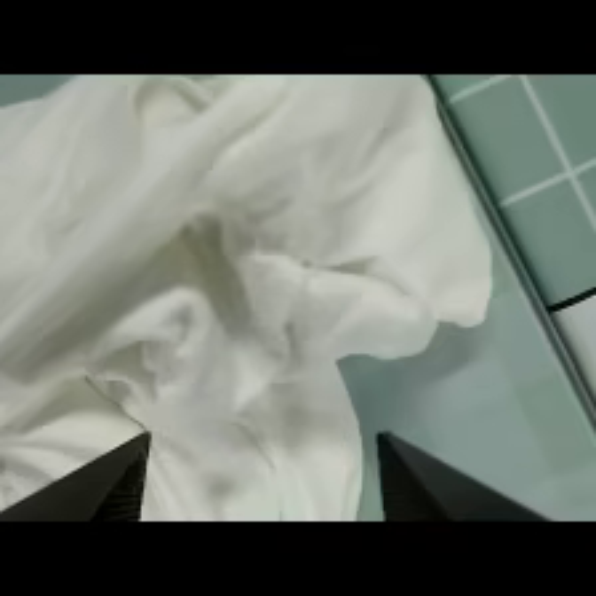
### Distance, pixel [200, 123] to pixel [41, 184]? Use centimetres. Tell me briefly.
roughly 8.0 centimeters

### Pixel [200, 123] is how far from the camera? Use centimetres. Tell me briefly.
27.3 centimeters, roughly.

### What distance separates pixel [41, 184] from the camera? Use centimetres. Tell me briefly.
Somewhere near 28.5 centimeters.

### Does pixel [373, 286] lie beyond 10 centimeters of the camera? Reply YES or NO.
YES

